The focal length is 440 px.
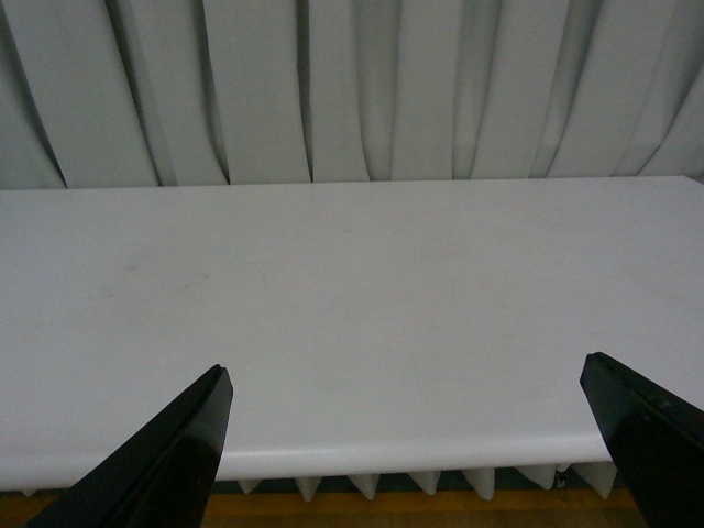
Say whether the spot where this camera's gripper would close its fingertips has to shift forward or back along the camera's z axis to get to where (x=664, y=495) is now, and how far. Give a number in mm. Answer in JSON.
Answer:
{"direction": "back", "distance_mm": 24}

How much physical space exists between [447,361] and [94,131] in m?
0.565

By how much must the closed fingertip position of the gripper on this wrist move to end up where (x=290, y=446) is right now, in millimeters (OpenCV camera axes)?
(-50, 100, 202)

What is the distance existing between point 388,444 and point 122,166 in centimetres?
55.9

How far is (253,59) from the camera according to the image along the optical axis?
0.556 m

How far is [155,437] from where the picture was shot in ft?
0.246

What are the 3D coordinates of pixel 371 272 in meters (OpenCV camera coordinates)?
(0.021, 0.003, 0.498)

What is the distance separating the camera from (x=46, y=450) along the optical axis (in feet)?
0.995

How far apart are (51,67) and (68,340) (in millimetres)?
377

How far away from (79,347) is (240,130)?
34.8 centimetres

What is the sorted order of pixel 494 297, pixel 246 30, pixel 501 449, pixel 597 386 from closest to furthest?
pixel 597 386, pixel 501 449, pixel 494 297, pixel 246 30

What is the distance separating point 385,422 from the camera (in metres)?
0.317

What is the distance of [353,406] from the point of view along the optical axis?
33.0 centimetres

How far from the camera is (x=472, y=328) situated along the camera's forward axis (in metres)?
0.411

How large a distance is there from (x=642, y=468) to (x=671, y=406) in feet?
0.046

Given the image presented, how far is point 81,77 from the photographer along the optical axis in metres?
0.565

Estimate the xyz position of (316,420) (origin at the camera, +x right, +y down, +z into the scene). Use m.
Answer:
(-0.026, 0.111, 0.319)

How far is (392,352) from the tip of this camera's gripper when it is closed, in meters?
0.287

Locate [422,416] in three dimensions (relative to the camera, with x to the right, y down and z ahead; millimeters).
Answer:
(52, 108, 321)

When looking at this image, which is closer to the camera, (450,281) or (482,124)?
(450,281)

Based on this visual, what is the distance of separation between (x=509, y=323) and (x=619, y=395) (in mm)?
345

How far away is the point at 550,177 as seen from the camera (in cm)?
69.7

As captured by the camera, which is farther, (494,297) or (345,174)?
(345,174)

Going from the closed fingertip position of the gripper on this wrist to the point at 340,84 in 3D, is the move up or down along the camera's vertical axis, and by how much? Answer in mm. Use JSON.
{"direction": "up", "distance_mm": 267}

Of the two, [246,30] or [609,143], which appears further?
[609,143]

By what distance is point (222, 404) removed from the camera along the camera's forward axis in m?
0.095

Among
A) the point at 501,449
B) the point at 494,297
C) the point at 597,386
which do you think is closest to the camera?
the point at 597,386
